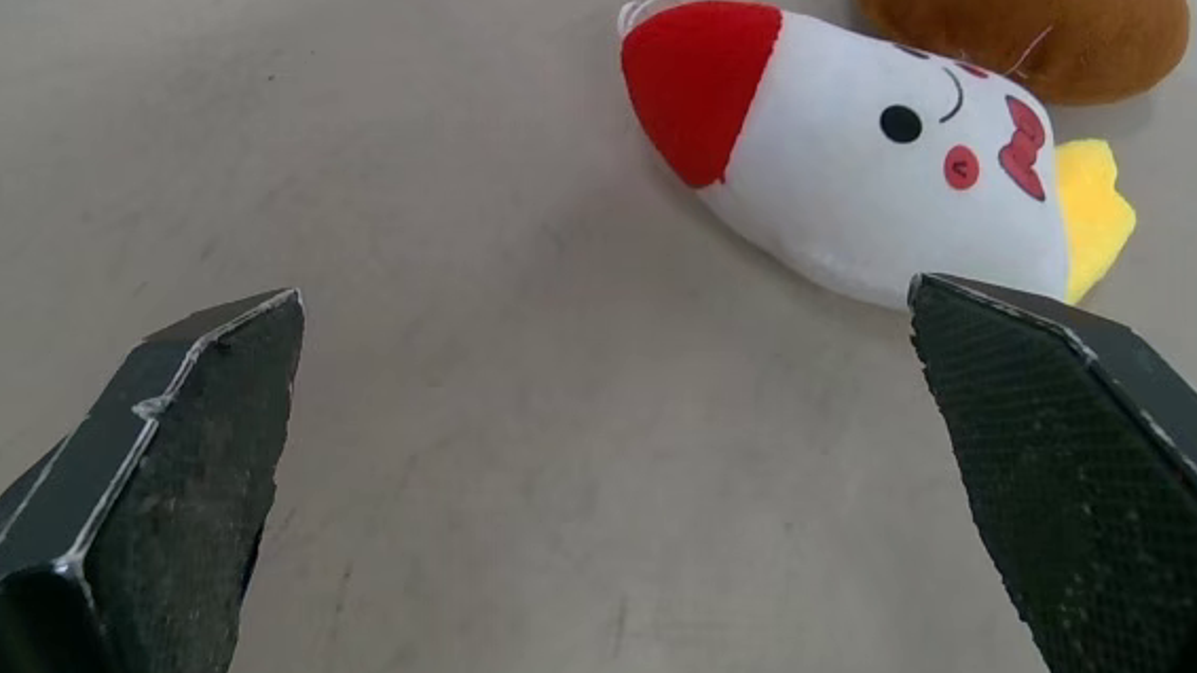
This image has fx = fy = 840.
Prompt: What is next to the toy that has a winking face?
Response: A brown plush object

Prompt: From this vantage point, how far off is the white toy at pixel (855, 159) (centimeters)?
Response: 17.7 centimetres

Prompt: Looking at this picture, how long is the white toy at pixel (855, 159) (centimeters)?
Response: 9.9 centimetres

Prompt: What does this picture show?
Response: A white plush toy with a red tip and a winking face lies on a plain greyish surface beside a brown plush object, with two dark gripper fingers in front.

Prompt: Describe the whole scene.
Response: Two dark, worn gripper fingers reach in from the left and right over a plain greyish-beige surface with faint marks. Toward the upper right lies a white plush toy with a red tip, a yellow piece at the other end and a winking face. Part of a brown plush object is visible beside it at the top edge.

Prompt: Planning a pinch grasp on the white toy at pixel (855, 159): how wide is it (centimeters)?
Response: 5.7 centimetres

